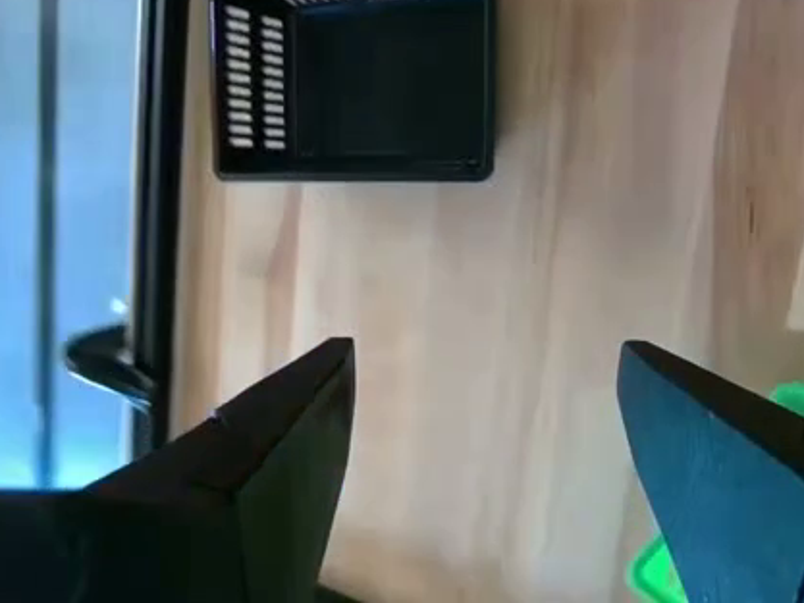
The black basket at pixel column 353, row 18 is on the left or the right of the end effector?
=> Left, that's it.
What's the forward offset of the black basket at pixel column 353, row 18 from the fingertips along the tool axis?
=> About 28.3 centimeters.
